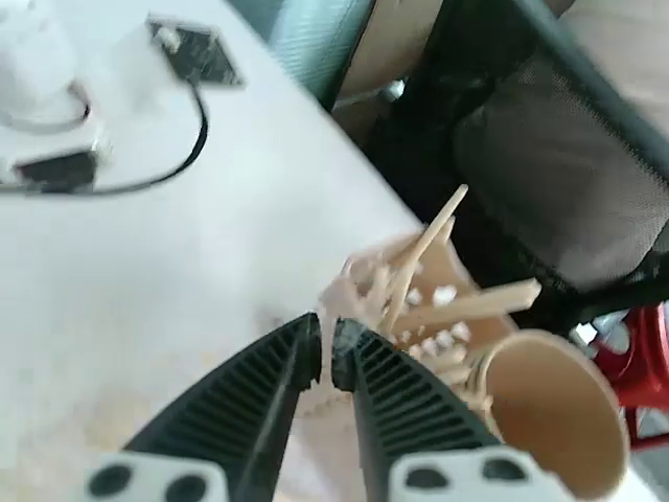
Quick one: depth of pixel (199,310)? approx. 14.3 inches
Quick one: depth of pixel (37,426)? approx. 11.2 inches
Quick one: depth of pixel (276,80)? approx. 20.5 inches
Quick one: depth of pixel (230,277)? approx. 15.3 inches
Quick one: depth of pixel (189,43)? approx. 18.9 inches
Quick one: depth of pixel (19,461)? approx. 10.7 inches
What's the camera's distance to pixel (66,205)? approx. 14.0 inches
